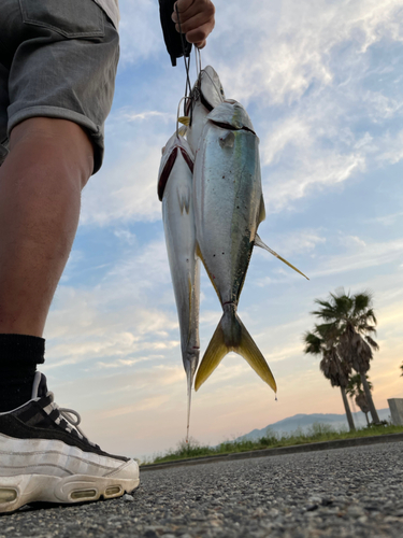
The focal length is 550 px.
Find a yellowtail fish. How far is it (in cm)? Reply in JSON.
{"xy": [182, 246], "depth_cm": 81.6}
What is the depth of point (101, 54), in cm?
69.1
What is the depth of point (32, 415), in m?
0.55
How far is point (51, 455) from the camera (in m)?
0.55
